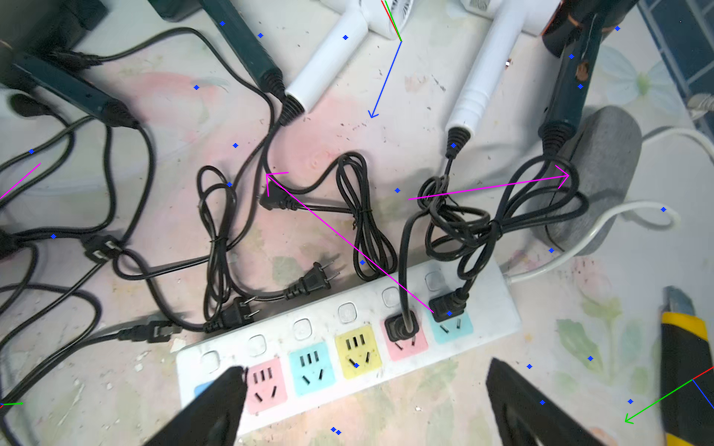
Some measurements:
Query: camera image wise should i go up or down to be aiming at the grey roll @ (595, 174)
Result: up
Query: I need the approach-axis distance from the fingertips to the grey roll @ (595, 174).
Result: 17.0 cm
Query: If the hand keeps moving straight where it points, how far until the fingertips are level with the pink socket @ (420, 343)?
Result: 9.0 cm
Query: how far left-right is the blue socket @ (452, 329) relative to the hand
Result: right by 8.0 cm
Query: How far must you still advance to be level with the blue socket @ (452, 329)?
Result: 9.7 cm
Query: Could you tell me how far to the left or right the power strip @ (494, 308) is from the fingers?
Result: right by 11.9 cm
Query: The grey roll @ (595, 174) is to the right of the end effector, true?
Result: yep
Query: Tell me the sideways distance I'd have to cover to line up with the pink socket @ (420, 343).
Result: right by 5.1 cm
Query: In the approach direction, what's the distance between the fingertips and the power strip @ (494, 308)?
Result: 10.7 cm
